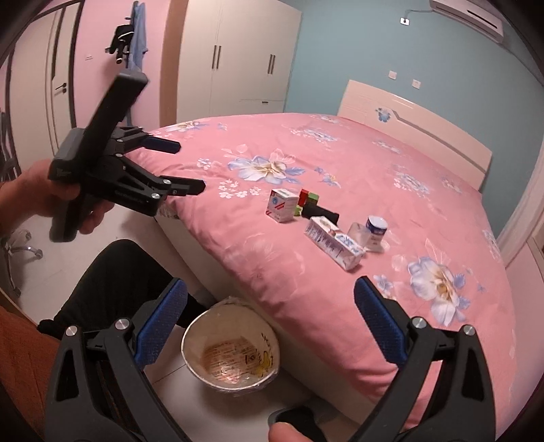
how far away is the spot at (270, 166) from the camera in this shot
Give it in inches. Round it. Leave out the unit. 26
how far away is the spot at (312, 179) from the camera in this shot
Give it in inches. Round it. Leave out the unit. 25
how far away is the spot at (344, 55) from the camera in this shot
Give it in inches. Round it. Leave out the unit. 68
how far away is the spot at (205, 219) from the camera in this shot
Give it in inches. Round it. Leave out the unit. 17
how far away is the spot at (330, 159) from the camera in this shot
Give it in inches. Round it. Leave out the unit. 32
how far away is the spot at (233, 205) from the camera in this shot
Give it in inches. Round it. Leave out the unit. 17
